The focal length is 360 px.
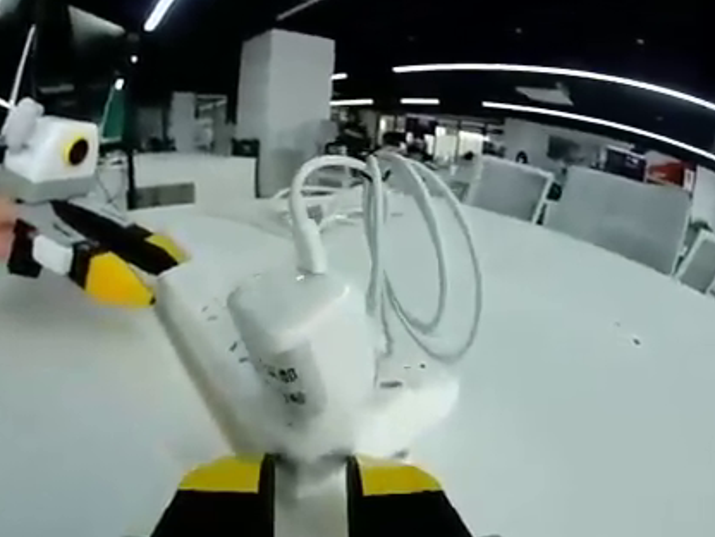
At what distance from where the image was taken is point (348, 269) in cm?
36.7

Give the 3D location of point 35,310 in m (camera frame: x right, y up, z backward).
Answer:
(-0.254, -0.028, -0.204)

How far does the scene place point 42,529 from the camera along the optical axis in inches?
2.59

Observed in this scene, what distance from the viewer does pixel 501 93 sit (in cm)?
431.5

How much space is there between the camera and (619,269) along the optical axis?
611 millimetres

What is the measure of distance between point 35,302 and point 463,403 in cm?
33.4

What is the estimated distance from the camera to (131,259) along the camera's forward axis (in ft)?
0.810

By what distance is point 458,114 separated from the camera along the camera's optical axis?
4.655 meters

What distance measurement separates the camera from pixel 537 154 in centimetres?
424.6

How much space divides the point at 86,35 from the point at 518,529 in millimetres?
1910

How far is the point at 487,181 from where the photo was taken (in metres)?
1.693

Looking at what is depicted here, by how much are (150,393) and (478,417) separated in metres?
0.172

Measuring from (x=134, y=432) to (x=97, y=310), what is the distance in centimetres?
14.3

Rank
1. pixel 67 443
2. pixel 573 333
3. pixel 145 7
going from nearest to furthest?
pixel 67 443, pixel 573 333, pixel 145 7

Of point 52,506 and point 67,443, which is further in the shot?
point 67,443

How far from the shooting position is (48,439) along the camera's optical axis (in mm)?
106

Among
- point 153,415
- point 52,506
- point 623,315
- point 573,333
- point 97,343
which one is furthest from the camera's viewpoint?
point 623,315

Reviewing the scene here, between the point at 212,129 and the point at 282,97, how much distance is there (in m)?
1.292

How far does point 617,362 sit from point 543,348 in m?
0.077

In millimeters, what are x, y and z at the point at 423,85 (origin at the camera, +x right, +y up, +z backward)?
(1003, 2620, -4705)

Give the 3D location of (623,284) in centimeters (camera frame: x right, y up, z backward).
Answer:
(44.9, -1.6, -49.3)

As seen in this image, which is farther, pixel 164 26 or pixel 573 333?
pixel 164 26

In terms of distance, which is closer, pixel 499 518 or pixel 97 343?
pixel 499 518
